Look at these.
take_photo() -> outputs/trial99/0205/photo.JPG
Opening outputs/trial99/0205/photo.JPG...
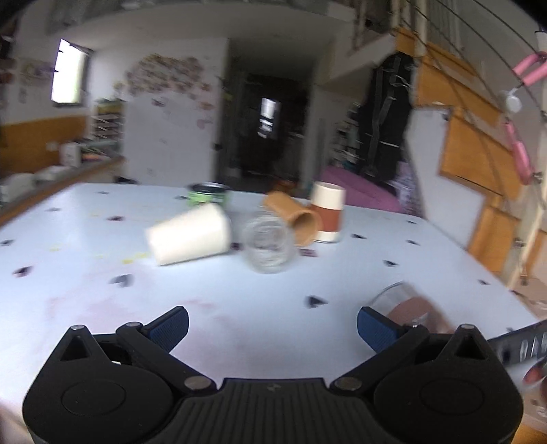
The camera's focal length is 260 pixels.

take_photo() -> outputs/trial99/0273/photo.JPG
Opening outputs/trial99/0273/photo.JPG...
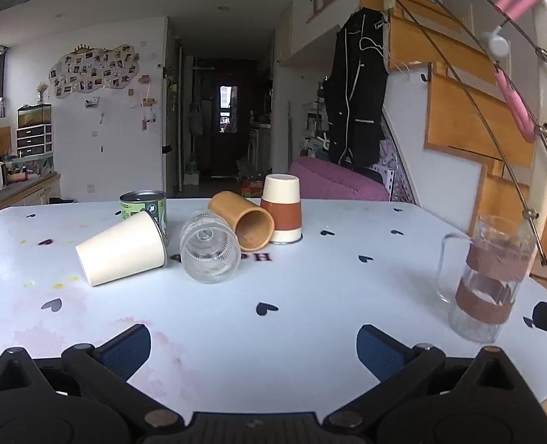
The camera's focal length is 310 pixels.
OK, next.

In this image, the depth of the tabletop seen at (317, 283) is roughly 39.5cm.
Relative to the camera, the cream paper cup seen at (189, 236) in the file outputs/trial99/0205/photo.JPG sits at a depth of 33.1cm.
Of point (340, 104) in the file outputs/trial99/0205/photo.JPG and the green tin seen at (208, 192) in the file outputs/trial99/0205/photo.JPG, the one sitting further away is point (340, 104) in the file outputs/trial99/0205/photo.JPG.
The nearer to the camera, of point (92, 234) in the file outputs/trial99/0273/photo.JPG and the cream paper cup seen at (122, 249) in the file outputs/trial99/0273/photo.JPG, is the cream paper cup seen at (122, 249) in the file outputs/trial99/0273/photo.JPG.
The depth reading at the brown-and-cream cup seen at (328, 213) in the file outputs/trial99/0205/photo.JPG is 46.8cm.
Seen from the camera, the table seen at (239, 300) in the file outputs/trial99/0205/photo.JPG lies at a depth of 30.2cm.
